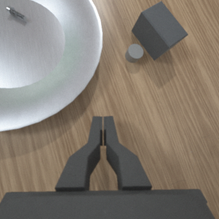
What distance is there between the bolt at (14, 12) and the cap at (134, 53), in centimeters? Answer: 13.8
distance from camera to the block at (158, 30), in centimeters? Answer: 12.4
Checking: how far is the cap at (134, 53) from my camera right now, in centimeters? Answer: 13.8
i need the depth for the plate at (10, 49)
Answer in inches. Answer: 4.6
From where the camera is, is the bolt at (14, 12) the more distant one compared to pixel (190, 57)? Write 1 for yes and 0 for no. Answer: 0
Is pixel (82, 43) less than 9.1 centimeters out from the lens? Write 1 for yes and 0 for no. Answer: 0
